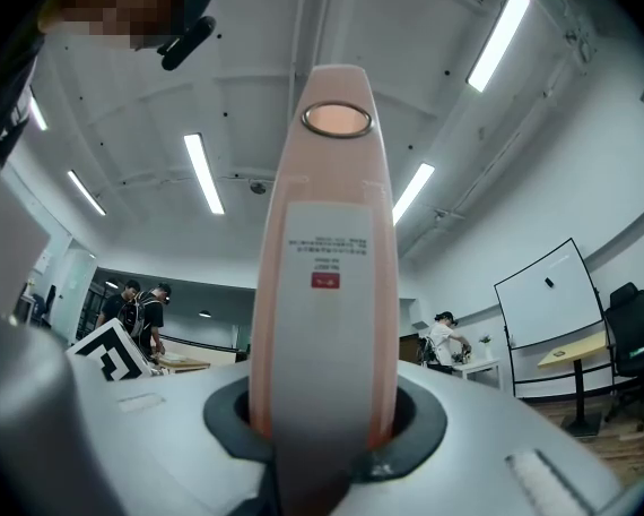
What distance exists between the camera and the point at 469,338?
1949mm

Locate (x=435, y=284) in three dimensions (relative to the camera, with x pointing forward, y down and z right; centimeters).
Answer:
(289.0, 49.5, 219.3)

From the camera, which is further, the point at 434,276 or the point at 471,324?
the point at 434,276

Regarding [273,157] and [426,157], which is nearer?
[426,157]

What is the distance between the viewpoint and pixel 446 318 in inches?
76.74

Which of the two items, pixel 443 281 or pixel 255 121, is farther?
pixel 443 281

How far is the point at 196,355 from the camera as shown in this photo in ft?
7.106

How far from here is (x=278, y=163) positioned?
238.0 cm

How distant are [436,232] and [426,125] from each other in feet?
5.970

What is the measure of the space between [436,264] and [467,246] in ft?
2.488

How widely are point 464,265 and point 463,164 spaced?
5.055 ft

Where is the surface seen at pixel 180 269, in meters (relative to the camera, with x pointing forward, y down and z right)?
(2.873, 0.200, -2.831)

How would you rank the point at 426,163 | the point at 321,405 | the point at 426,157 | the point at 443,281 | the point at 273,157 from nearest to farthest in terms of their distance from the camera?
the point at 321,405, the point at 426,163, the point at 426,157, the point at 273,157, the point at 443,281

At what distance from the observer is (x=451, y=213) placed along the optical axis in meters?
2.241

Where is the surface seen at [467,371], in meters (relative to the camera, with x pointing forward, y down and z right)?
(1.314, 1.269, 1.637)

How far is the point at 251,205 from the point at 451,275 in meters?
3.873

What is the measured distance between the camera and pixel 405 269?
11.617ft

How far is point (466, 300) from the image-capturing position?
213.8cm

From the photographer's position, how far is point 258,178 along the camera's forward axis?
2607 millimetres

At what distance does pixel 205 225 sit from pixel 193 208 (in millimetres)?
444

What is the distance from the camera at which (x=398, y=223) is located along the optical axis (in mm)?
3019

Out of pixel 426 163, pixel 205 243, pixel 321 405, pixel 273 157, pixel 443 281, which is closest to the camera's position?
pixel 321 405

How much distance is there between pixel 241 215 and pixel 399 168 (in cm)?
301.5
